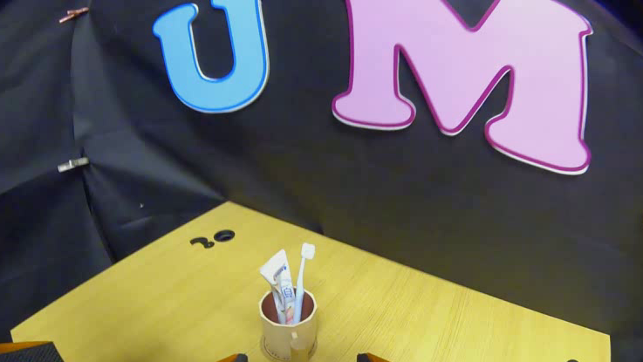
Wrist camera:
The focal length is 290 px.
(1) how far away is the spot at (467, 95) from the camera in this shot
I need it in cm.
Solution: 29 centimeters
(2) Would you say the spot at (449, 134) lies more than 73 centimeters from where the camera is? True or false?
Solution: false
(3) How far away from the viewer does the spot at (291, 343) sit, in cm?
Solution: 30 centimeters
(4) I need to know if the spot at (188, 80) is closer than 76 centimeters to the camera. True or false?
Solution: true
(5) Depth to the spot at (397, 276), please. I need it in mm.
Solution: 498 millimeters
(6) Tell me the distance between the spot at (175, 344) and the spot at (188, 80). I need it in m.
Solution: 0.56 meters
